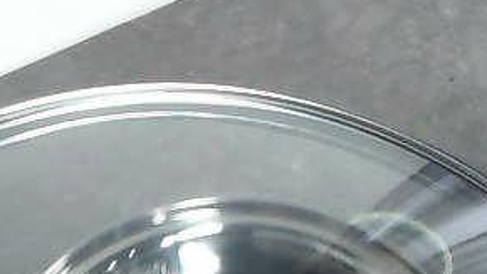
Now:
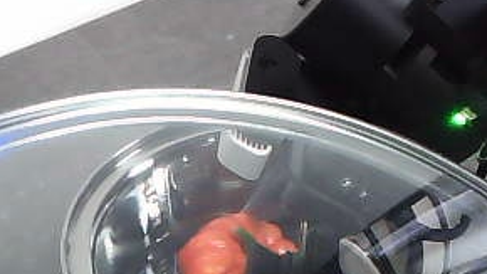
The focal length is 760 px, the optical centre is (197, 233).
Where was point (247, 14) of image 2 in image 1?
[199, 56]
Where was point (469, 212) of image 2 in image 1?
moved
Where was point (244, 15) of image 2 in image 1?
[195, 58]
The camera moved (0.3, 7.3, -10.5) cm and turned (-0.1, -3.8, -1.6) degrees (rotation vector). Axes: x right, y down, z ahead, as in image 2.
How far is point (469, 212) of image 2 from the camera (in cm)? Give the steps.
Match in image 1: it moved, so can't triangulate
Depth ~ 20.5 cm
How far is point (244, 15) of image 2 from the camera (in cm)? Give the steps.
Match in image 1: (195, 58)
Lens distortion: small
Without the rotation = (195, 58) rotated by (0.1, 3.8, 1.6) degrees = (250, 57)
Disparity in y = 57 - 15 = 42 px
Pixels from centre = 57 - 233 = -176 px
Depth = (focal length * move down - pixels from centre * move ahead) / disparity = (760 * 7.3 - (-176) * (-10.5)) / 42 = (5548 - 1848) / 42 = 3700 / 42 = 88.1 cm
